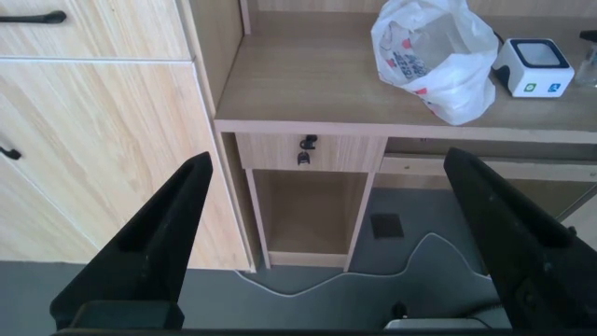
which nearer the spot at (567, 318) or the spot at (113, 155) ... spot at (567, 318)
3D dist the spot at (113, 155) to the spot at (49, 213) (m) ... 0.32
farther target (the spot at (49, 213), the spot at (61, 83)) ... spot at (49, 213)
depth reading for the spot at (442, 188) (m) ... 1.25
depth offset the spot at (238, 167) relative to the spot at (159, 17) (m) ... 0.28
real distance the spot at (567, 318) to the spot at (238, 167) (m) ... 0.65
